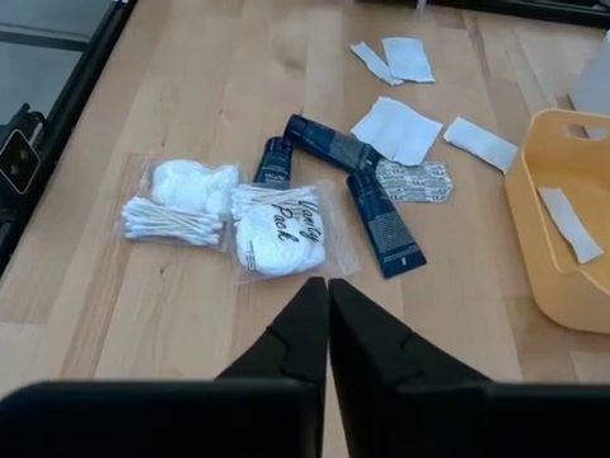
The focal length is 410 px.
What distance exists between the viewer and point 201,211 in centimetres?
35.3

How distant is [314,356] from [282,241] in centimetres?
27.4

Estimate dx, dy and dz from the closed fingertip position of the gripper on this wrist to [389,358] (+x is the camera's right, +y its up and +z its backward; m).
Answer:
(0.006, -0.003, 0.043)

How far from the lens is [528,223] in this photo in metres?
0.38

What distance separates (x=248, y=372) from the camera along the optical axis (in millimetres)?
60

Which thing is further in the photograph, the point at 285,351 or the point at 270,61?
the point at 270,61

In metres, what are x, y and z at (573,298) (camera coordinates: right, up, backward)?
(0.204, -0.053, -0.319)

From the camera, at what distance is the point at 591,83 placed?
0.51 m

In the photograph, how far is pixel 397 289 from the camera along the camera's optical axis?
36.1 centimetres

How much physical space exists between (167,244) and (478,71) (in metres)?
0.46

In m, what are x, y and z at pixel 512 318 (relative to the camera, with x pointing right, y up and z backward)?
(0.179, -0.077, -0.361)

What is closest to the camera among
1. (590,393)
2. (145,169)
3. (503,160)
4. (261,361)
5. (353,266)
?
(590,393)

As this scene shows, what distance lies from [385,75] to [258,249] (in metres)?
0.32

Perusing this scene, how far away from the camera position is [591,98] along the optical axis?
0.51 meters

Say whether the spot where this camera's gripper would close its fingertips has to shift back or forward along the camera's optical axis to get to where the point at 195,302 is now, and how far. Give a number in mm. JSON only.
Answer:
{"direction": "forward", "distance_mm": 220}

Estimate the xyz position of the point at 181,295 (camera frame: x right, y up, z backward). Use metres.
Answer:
(-0.100, -0.054, -0.331)

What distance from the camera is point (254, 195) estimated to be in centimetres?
35.5

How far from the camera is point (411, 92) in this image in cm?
51.4

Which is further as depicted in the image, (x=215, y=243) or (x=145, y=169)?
(x=145, y=169)

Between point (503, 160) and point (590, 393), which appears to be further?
point (503, 160)

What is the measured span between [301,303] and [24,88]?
1756mm

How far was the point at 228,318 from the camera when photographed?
12.84 inches

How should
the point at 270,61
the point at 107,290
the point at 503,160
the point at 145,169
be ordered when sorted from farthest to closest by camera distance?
1. the point at 270,61
2. the point at 503,160
3. the point at 145,169
4. the point at 107,290

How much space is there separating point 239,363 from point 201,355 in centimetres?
26.4

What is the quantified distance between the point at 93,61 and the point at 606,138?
556 mm

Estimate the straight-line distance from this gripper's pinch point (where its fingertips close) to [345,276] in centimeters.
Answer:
25.3

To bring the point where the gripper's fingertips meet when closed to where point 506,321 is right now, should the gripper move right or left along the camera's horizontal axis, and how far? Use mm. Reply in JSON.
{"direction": "right", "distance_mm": 166}
